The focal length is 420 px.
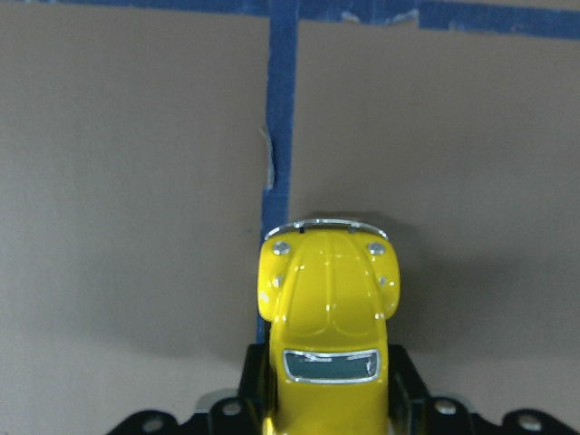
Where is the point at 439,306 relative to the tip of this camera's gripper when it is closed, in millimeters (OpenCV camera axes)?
(48, -22, 11)

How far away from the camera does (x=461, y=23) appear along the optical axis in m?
0.156

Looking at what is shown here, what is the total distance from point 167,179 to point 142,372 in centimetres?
7.9

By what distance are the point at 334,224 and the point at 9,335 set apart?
136 millimetres

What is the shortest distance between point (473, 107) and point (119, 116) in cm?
13.4

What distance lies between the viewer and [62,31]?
150mm

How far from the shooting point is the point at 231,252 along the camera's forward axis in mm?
164

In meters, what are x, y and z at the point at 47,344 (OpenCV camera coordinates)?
(-0.098, 0.051, 0.166)

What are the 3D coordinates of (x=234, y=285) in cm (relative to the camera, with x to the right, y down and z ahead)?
(-2.4, 2.7, 16.6)

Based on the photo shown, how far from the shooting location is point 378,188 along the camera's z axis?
16.3 centimetres

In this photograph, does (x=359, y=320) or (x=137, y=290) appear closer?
(x=359, y=320)

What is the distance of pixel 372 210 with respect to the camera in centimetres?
16.5

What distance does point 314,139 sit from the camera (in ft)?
0.524

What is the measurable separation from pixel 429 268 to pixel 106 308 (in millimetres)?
129

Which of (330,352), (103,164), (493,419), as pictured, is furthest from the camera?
(493,419)

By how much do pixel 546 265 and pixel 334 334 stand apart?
0.102m

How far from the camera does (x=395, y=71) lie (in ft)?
0.516

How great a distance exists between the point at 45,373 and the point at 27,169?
0.082 metres

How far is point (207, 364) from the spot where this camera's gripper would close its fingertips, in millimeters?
48

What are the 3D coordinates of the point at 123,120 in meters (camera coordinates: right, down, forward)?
(-0.063, -0.036, 0.156)

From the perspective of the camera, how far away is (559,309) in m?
0.174

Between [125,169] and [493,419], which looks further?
[493,419]

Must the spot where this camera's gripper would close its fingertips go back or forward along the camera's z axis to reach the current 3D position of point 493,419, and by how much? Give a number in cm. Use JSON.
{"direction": "forward", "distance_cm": 1.9}

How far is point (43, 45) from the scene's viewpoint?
0.151 m

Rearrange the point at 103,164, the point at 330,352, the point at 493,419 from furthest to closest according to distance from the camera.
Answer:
the point at 493,419 → the point at 103,164 → the point at 330,352

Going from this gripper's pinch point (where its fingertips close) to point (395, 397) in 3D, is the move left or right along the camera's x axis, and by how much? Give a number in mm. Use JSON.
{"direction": "right", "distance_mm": 21}
